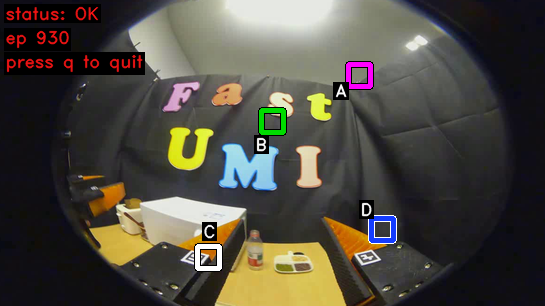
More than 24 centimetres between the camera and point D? Yes
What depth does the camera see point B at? 99.7 centimetres
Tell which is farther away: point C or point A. Point A
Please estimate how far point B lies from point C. 98.6 centimetres
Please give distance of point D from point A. 316.7 centimetres
